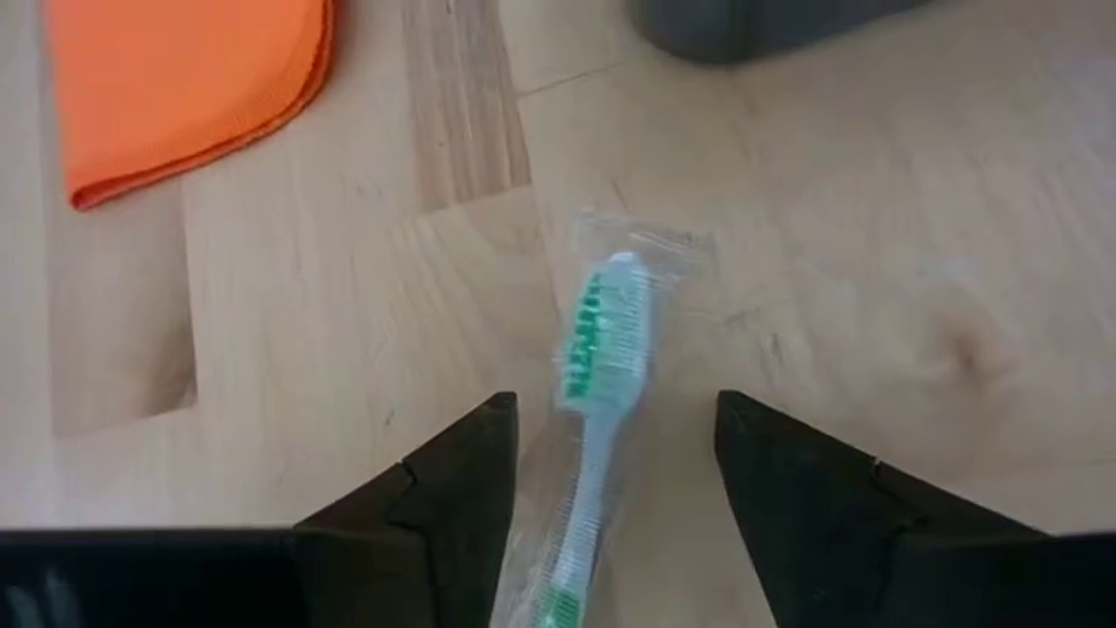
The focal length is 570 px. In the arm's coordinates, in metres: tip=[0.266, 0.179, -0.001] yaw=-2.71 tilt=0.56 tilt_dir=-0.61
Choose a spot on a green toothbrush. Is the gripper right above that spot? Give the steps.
Green toothbrush: pixel (593, 377)
Where the gripper would land: (615, 411)
Offset right in the picture ≈ -0.004 m
Offset up in the picture ≈ 0.007 m
Picture right, in the arm's axes = (cos(yaw), sin(yaw)) = (cos(-2.71), sin(-2.71)) = (-0.908, -0.418)
Picture up, in the arm's axes = (-sin(yaw), cos(yaw)) = (0.418, -0.908)
Move = offset right × picture right + offset up × picture up = -0.004 × (-0.908, -0.418) + 0.007 × (0.418, -0.908) = (0.007, -0.005) m
New position = tip + move = (0.266, 0.179) + (0.007, -0.005) = (0.273, 0.174) m
Distance to move = √(0.007² + (-0.005)²) = 0.009 m
Lined up (within 0.02 m)? 0.009 < 0.02, so yes
